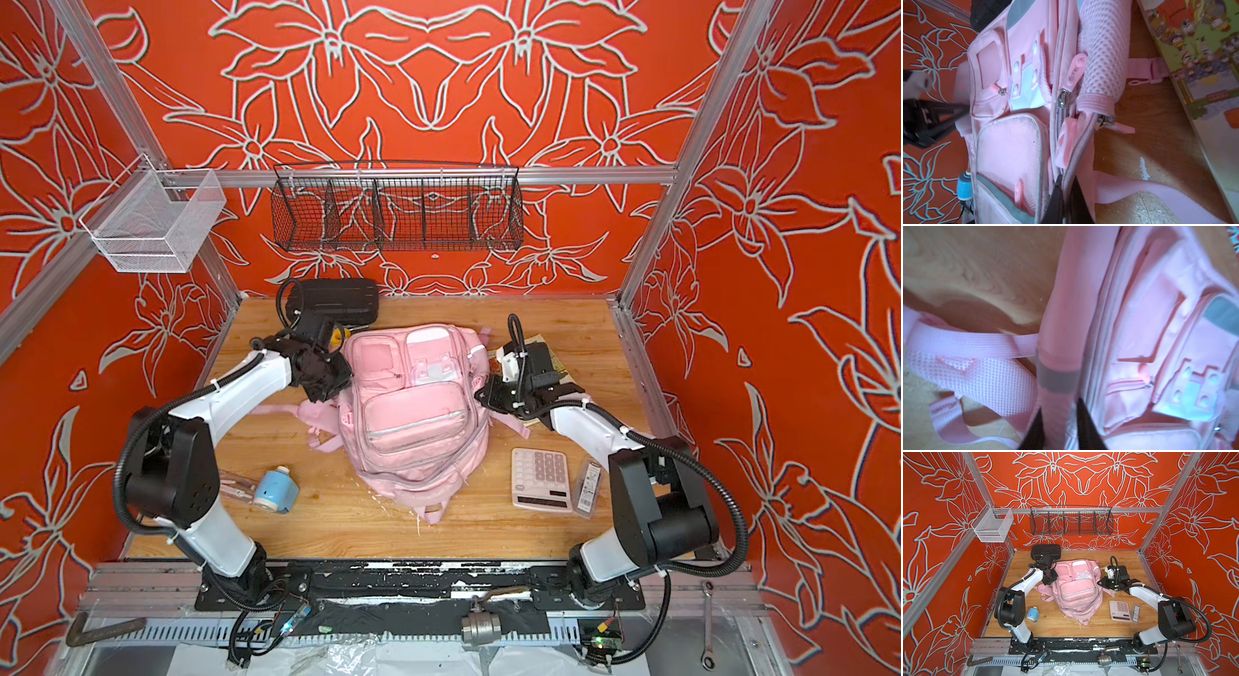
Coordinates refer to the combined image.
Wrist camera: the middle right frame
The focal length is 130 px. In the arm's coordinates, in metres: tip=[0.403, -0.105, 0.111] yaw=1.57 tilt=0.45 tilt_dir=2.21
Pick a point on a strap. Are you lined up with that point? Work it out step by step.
Strap: at (973, 346)
Spot straight below the gripper: (1037, 359)
Gap right in the picture ≈ -0.069 m
Gap up in the picture ≈ 0.031 m
Picture right, in the arm's axes = (cos(yaw), sin(yaw)) = (cos(1.57), sin(1.57)) = (0.001, 1.000)
Picture up, in the arm's axes = (-sin(yaw), cos(yaw)) = (-1.000, 0.001)
Move = gap right × picture right + gap up × picture up = -0.069 × (0.001, 1.000) + 0.031 × (-1.000, 0.001) = (-0.031, -0.069) m
New position = tip + move = (0.403, -0.105) + (-0.031, -0.069) = (0.372, -0.174) m
Length of the move = √((-0.031)² + (-0.069)²) = 0.076 m
Lined up (within 0.02 m)? 0.076 ≥ 0.02, so no
